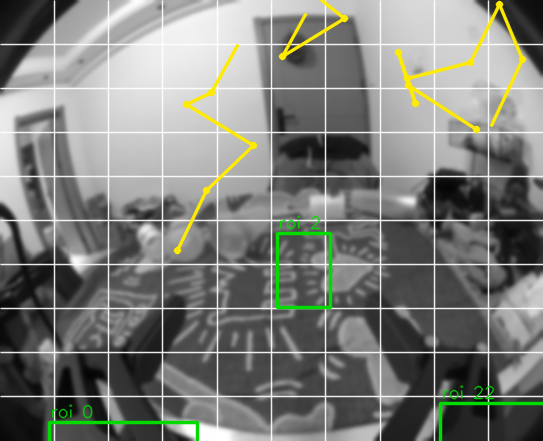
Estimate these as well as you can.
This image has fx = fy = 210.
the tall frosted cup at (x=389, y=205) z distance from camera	46cm
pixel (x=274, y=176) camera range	119cm
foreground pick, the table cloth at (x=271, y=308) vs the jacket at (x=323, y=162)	The table cloth
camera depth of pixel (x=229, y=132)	172cm
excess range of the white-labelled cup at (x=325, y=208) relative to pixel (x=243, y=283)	13cm
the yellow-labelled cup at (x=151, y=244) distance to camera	42cm
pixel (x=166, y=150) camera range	181cm
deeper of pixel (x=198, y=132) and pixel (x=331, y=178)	Pixel (x=198, y=132)
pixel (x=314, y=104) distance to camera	157cm
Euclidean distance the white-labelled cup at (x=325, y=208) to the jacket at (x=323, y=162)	73cm
